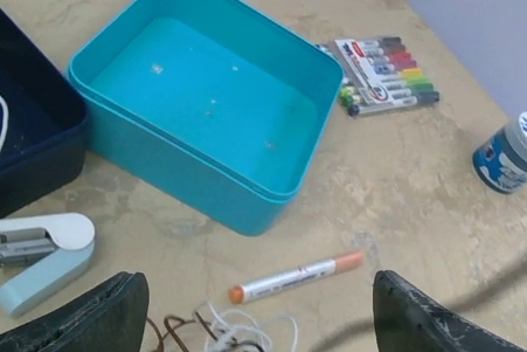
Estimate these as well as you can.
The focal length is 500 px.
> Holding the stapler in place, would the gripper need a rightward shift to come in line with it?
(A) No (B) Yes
(A) No
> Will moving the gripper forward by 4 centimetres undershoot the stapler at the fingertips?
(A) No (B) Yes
(B) Yes
